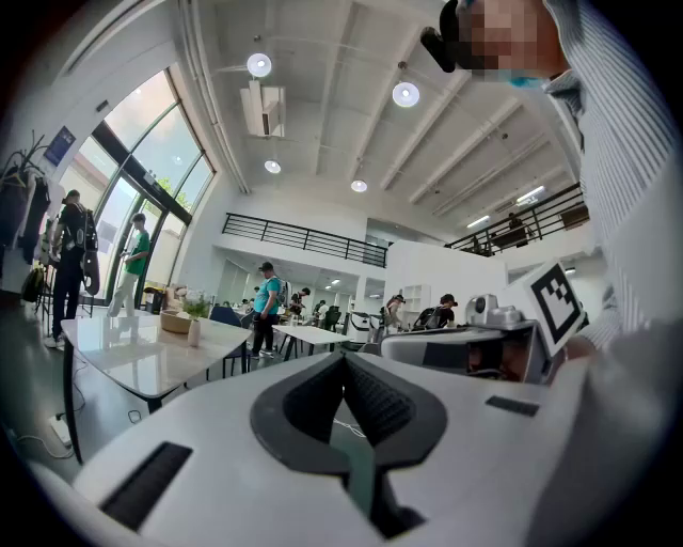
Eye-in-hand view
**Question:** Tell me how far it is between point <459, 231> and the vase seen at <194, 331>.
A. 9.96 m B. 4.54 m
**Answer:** A

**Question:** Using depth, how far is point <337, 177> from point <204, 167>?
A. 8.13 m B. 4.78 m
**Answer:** B

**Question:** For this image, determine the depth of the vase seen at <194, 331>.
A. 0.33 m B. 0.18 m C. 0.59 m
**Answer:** C

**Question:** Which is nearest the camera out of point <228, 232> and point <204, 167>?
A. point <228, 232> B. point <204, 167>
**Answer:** B

